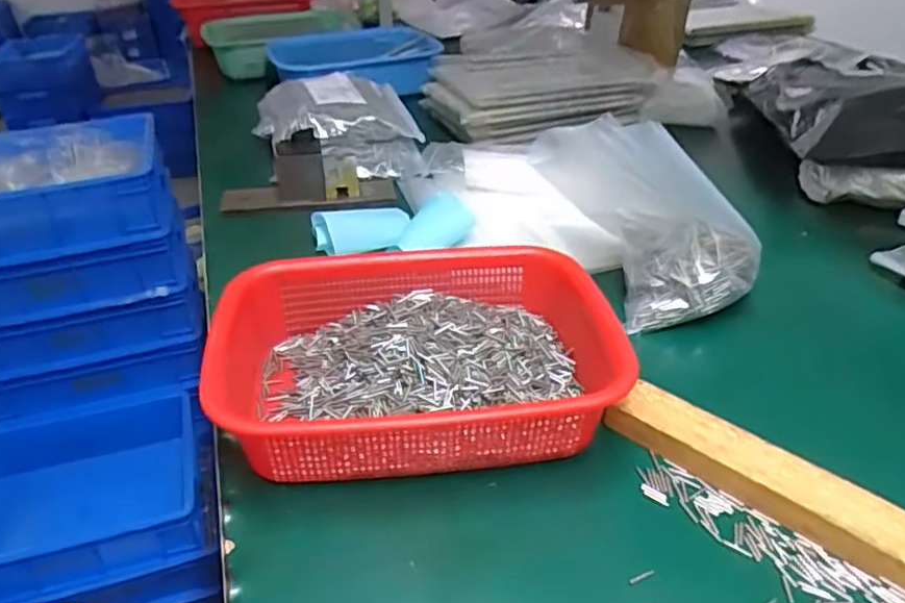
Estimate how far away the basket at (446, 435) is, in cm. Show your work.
Opposite edges: (199, 389), (638, 359)
Real size ≈ 33.8 cm
Size in the image = √((638 − 199)² + (389 − 359)²) = 440 px
Focal length ≈ 650 px
Distance = focal length × real size / size in the image = 650 × 33.8 / 440 = 49.9 cm
